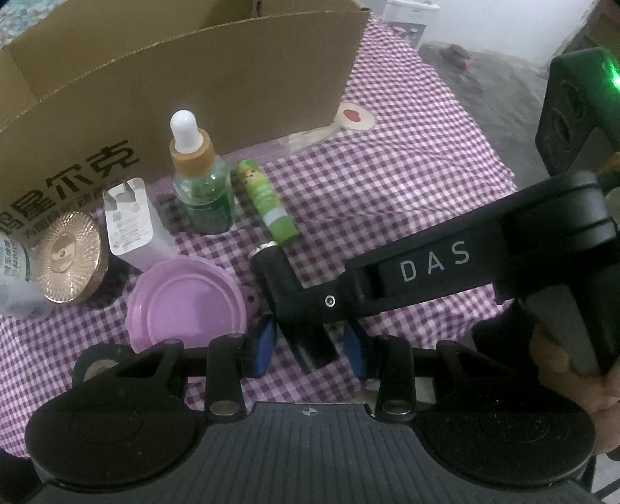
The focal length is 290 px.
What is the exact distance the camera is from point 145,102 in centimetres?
11.7

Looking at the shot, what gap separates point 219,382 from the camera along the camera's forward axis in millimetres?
72

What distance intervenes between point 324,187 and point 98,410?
18.2cm

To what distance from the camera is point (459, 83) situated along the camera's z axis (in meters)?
1.04

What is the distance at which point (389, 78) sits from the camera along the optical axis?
0.25 m

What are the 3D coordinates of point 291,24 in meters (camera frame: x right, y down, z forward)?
(-0.010, -0.116, 0.112)

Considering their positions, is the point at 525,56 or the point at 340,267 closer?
the point at 340,267

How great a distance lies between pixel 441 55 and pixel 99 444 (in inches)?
64.51

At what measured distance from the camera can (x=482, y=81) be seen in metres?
1.09

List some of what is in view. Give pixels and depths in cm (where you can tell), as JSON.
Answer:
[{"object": "gold-topped jar", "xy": [64, 262], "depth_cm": 11.8}, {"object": "cardboard box", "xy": [194, 97], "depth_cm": 13.2}, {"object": "purple lid", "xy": [186, 306], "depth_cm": 15.5}, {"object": "green stick", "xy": [267, 202], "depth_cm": 17.3}, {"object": "table", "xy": [388, 186], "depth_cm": 20.5}, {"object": "white bottle", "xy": [12, 279]}]

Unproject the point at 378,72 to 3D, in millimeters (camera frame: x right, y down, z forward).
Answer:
(68, -189, 253)

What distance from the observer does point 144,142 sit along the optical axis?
143 mm

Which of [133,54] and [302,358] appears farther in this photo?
[302,358]

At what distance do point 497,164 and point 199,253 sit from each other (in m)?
0.28

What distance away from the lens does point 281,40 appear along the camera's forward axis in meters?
0.12

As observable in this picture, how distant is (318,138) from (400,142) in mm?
70

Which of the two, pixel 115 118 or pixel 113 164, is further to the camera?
pixel 113 164

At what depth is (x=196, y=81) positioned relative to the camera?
12.2 centimetres
